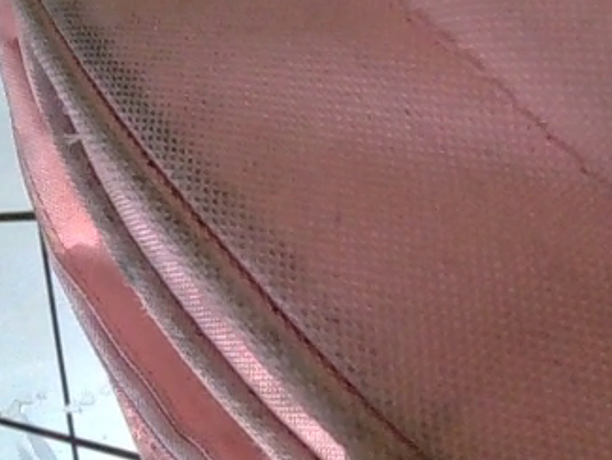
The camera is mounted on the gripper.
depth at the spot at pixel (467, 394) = 71mm.
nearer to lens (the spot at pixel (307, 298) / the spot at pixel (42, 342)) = The spot at pixel (307, 298).
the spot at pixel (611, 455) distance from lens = 68mm.
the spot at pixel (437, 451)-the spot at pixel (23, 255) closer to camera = The spot at pixel (437, 451).
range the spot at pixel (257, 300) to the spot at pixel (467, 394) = 24mm.
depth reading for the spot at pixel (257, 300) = 78mm.
